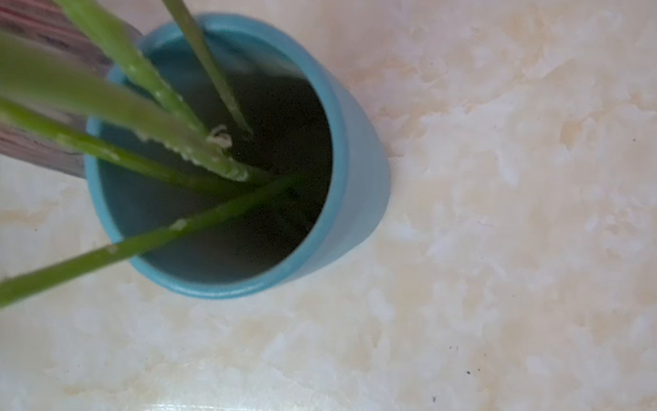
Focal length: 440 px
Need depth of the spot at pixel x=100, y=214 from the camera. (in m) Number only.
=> 0.123
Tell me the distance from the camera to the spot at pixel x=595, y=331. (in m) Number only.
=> 0.308
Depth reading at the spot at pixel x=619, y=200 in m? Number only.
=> 0.306
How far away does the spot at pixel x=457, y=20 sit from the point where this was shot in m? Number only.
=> 0.320
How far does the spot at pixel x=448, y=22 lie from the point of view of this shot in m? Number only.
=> 0.320
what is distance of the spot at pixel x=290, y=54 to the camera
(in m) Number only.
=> 0.123
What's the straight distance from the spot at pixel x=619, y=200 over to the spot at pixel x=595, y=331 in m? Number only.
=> 0.095
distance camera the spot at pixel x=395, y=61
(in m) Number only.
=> 0.325
